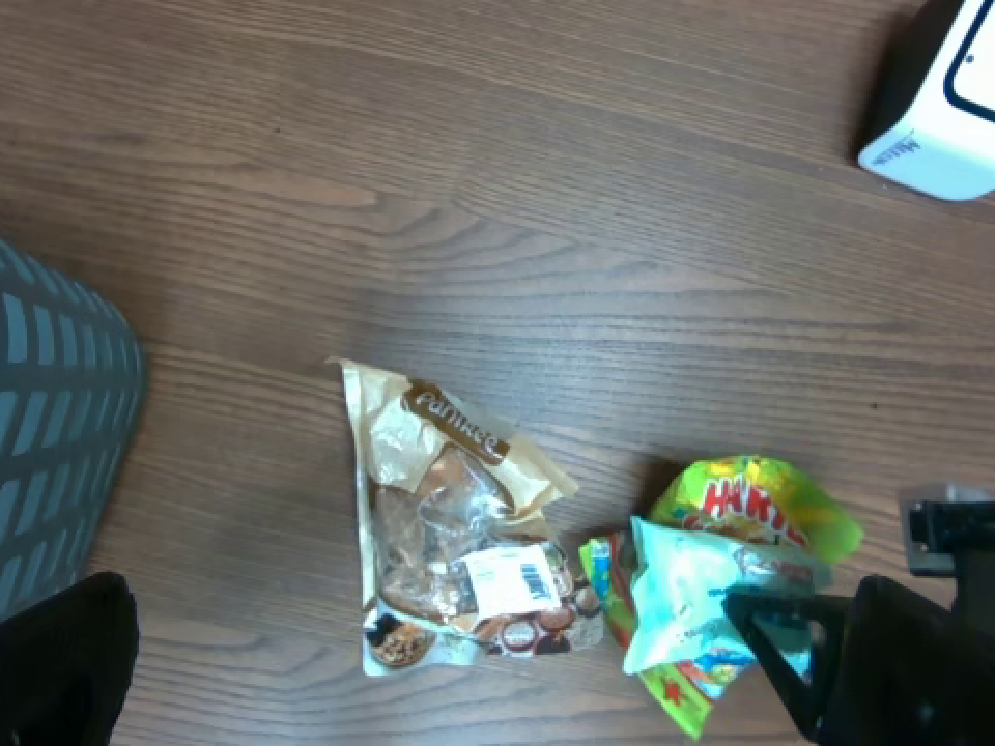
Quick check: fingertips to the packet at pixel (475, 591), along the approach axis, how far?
22.6 centimeters.
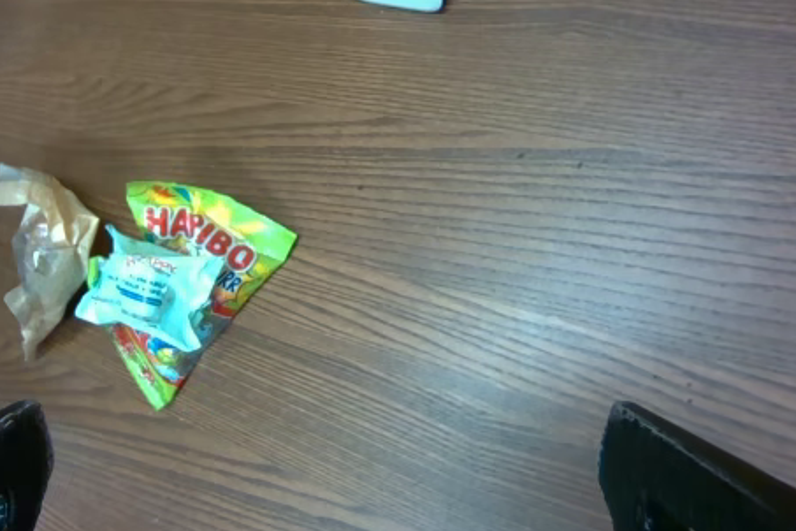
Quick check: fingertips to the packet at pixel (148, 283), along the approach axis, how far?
28.8 centimeters.
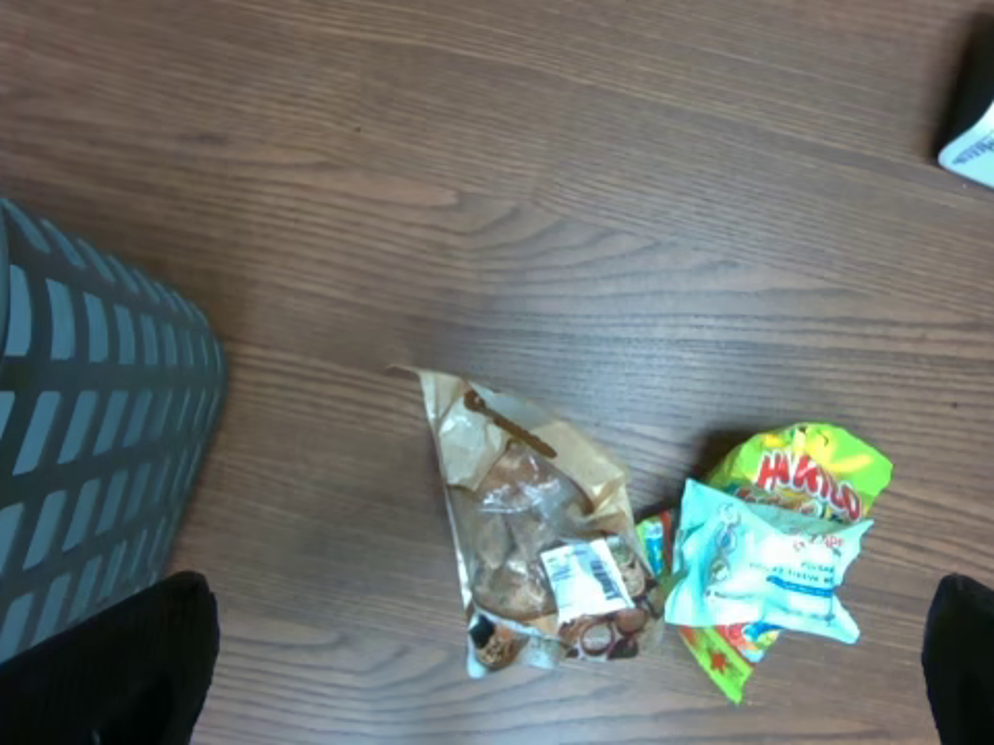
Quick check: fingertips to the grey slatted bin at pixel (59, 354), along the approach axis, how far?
12.0 centimeters.
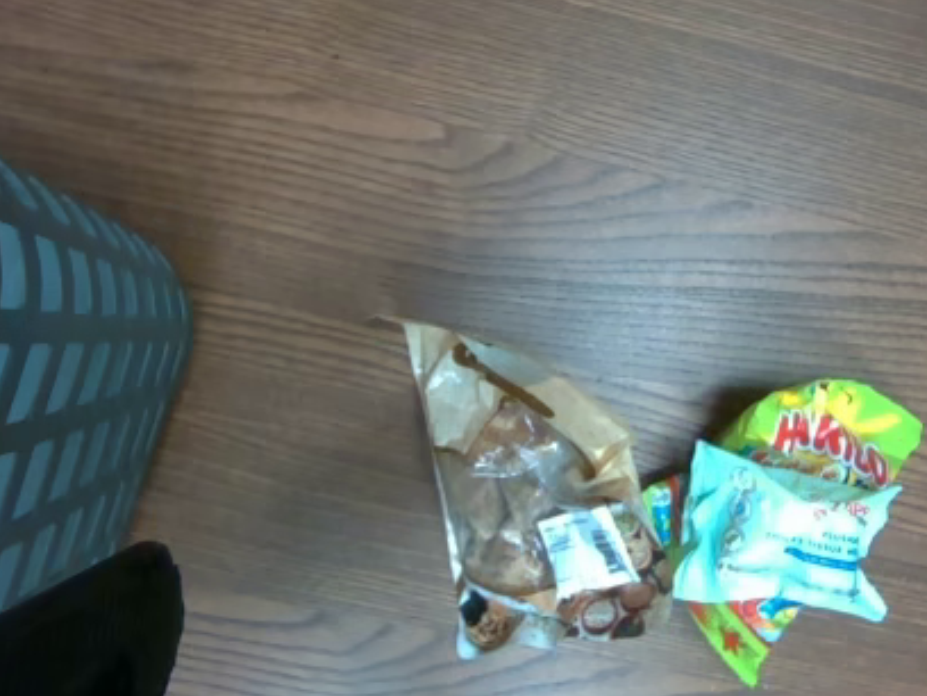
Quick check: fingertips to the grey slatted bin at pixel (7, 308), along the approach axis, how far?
10.9 centimeters.
